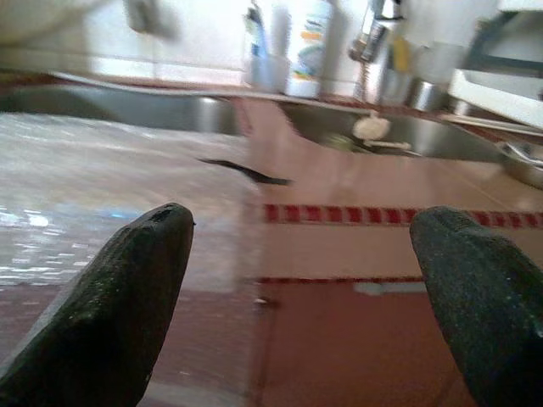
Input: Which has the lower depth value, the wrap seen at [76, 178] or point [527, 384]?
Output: In the depth comparison of the wrap seen at [76, 178] and point [527, 384], the closer one is point [527, 384].
